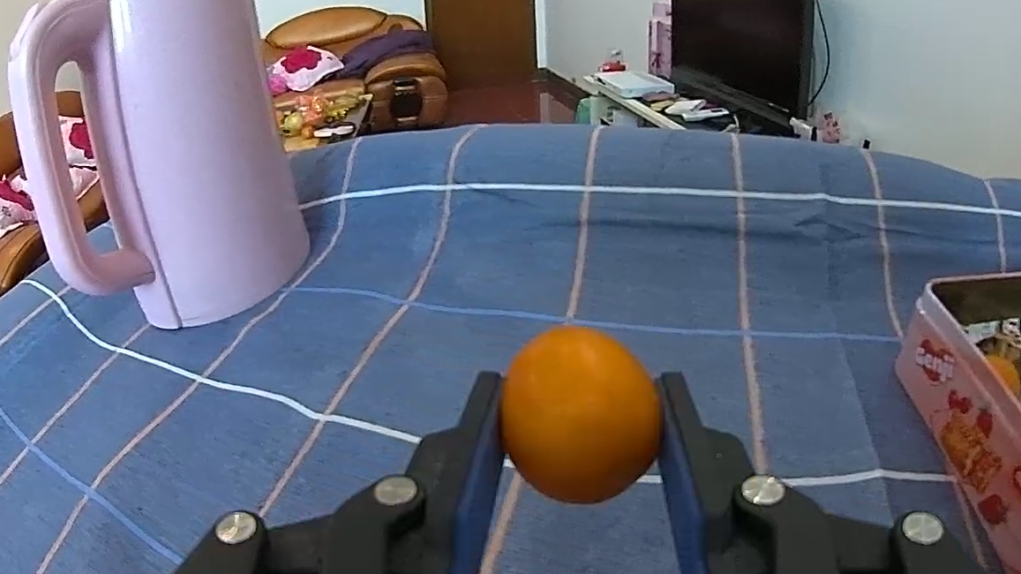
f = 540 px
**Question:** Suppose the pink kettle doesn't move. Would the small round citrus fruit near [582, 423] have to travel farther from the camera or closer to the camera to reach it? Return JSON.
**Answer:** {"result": "farther"}

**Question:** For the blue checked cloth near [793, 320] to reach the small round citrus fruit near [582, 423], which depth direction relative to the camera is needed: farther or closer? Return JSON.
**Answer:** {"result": "closer"}

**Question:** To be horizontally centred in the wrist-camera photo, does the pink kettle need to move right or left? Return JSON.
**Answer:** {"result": "right"}

